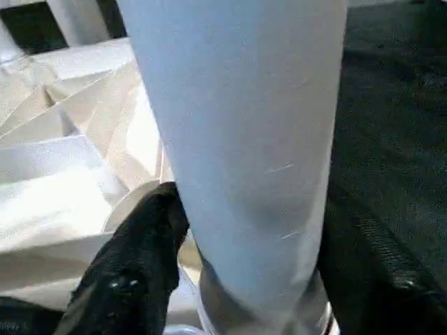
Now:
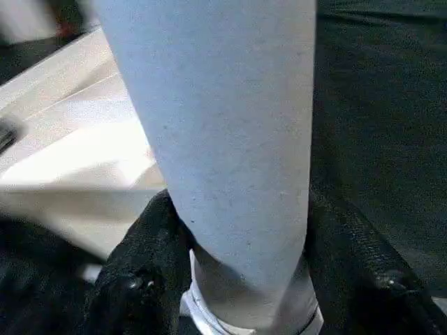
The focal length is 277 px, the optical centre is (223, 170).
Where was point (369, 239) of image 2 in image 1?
on the gripper
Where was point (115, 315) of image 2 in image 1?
on the gripper
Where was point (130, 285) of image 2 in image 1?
on the gripper
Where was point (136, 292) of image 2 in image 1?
on the gripper
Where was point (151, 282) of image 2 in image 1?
on the gripper
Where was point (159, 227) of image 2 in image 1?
on the gripper
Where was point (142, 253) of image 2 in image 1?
on the gripper
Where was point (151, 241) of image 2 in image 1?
on the gripper
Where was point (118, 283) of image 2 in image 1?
on the gripper
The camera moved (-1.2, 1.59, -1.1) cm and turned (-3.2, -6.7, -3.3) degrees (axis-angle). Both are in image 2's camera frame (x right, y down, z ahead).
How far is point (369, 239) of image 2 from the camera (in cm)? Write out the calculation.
Same point in image 1: it moves with the camera, so can't triangulate
Depth by eye: about 6.3 cm
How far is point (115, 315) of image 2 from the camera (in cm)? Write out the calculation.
Same point in image 1: it moves with the camera, so can't triangulate
Depth by eye: about 5.3 cm
